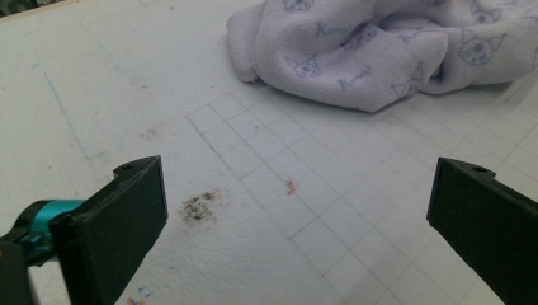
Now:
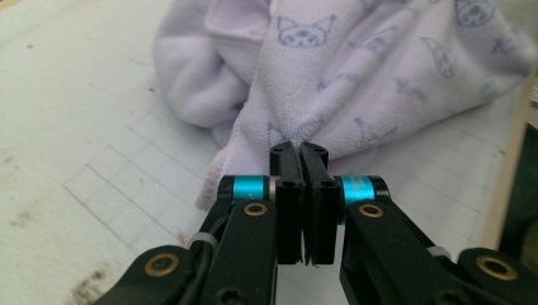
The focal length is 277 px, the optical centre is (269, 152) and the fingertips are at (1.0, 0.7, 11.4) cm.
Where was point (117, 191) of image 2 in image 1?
[233, 131]
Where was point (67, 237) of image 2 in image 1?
[185, 157]
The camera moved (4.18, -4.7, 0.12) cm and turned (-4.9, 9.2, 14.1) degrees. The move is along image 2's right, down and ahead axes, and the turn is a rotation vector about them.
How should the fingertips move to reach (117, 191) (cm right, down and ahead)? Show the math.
Same point in image 1: (233, 131)
Lens distortion: small
With the camera's turn undone = (233, 131) rotated by (4.9, -9.2, -14.1) degrees = (179, 121)
Parallax in y = 121 - 191 = -70 px
Pixels from centre = 121 - 152 = -31 px
Depth = (focal length * move down - pixels from centre * move ahead) / parallax = (277 * (-4.7) - (-31) * 0.12) / (-70) = (-1301.9 - (-3.72)) / (-70) = -1298.18 / (-70) = 18.5 cm
Right of the camera = (x - centre x) * depth / focal length = (117 - 269) * 18.5 / 277 = -10.2 cm
Down from the camera = (y - centre y) * depth / focal length = (191 - 152) * 18.5 / 277 = 2.6 cm
From the fingertips = (right, down, depth) - fingertips = (-10.2, 2.6, 18.5) - (1.0, 0.7, 11.4) = (-11.2, 1.9, 7.1) cm
Between the fingers? no
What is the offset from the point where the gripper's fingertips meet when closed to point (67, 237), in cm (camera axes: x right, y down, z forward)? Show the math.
Same point in image 1: (185, 157)
Lens distortion: small
With the camera's turn undone = (185, 157) rotated by (4.9, -9.2, -14.1) degrees = (135, 160)
Parallax in y = 160 - 237 = -77 px
Pixels from centre = 160 - 152 = 8 px
Depth = (focal length * move down - pixels from centre * move ahead) / parallax = (277 * (-4.7) - 8 * 0.12) / (-77) = (-1301.9 - 0.96) / (-77) = -1302.86 / (-77) = 16.9 cm
Right of the camera: about -12.5 cm
Down from the camera: about 5.2 cm
From the fingertips = (right, down, depth) - fingertips = (-12.5, 5.2, 16.9) - (1.0, 0.7, 11.4) = (-13.5, 4.5, 5.5) cm
Between the fingers? no
